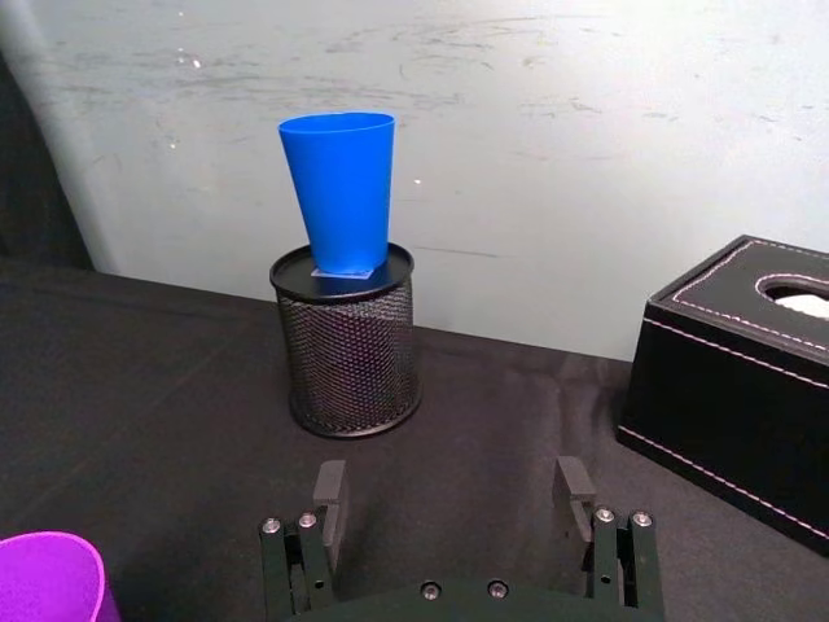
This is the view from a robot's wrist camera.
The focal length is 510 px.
The blue cup at [340, 188] length? In centimetres, please. Format: JSON
Answer: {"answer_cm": 9.7}
Not the length, the width: how wide is the blue cup at [340, 188]? In centimetres, please. Format: JSON
Answer: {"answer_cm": 5.1}
How far off is the black tissue box from whoever took this picture? In centimetres, please. Format: JSON
Answer: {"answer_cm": 23.1}
What is the Euclidean distance between the purple cup at [51, 575] and the blue cup at [340, 188]? In centimetres, please. Format: JSON
Answer: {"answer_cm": 19.8}
